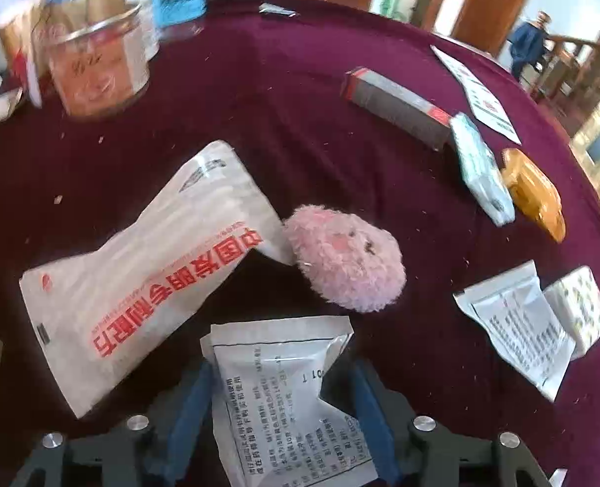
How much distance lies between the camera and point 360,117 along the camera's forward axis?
227mm

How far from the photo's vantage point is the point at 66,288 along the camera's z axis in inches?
3.89

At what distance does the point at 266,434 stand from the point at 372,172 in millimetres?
163

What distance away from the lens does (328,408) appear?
98 mm

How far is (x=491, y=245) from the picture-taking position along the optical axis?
0.18 m

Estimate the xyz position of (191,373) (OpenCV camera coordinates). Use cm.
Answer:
(-3.7, 4.5, 9.4)

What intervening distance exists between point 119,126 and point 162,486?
22.6 cm

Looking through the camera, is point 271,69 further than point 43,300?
Yes

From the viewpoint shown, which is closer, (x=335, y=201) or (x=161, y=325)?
(x=161, y=325)

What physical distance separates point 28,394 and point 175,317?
92 mm

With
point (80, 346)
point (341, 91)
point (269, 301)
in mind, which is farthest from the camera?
point (341, 91)

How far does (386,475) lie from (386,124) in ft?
0.77

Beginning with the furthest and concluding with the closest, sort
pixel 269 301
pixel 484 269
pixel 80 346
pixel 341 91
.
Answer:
pixel 341 91 > pixel 484 269 > pixel 269 301 > pixel 80 346

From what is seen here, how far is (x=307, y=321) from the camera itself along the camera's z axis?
0.12 meters

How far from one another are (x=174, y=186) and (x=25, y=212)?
4.98 inches

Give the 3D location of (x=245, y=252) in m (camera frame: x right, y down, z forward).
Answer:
(-0.021, 0.003, 0.116)

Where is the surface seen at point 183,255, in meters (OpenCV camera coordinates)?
(-0.043, 0.004, 0.108)

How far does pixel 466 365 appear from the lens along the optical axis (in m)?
0.13

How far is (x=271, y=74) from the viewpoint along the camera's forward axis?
246mm

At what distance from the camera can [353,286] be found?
118 millimetres

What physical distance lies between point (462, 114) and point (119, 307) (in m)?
0.25

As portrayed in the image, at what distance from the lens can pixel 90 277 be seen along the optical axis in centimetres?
10.0

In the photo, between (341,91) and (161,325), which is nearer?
(161,325)
